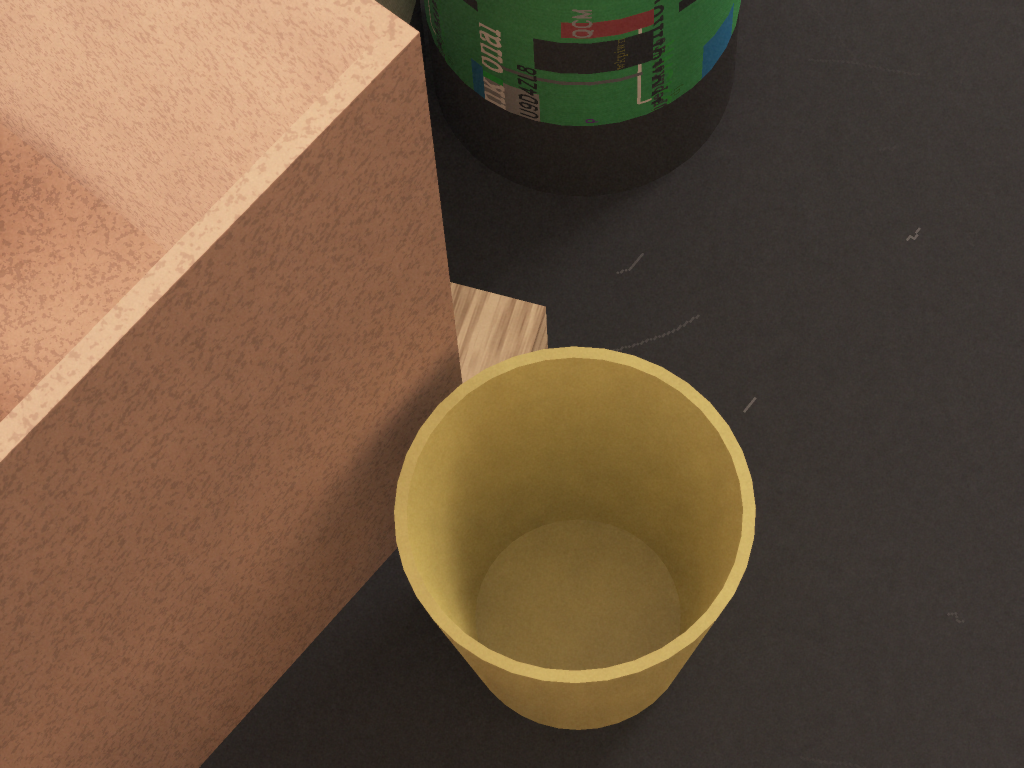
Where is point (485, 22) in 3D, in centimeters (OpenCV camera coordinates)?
(-0.7, -9.3, 68.4)

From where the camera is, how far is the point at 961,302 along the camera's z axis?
2.412ft

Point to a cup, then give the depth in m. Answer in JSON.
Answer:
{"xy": [575, 529], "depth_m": 0.707}

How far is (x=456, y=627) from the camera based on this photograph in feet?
2.026

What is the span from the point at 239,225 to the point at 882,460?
0.867 ft

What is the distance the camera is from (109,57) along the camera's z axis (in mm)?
649

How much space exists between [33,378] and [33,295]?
0.084 feet

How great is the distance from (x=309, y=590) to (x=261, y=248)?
17.1 cm

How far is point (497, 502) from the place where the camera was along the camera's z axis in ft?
2.252

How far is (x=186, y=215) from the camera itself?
2.318ft

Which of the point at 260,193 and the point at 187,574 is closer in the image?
the point at 260,193

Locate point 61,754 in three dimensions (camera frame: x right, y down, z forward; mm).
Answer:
(-102, 84, 601)

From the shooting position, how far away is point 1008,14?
2.537 ft

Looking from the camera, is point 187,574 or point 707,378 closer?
point 187,574

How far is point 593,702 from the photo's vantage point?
0.643 metres

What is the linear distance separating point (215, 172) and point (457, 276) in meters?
0.105

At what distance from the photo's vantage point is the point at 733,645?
27.41 inches

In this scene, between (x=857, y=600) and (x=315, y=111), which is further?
(x=857, y=600)
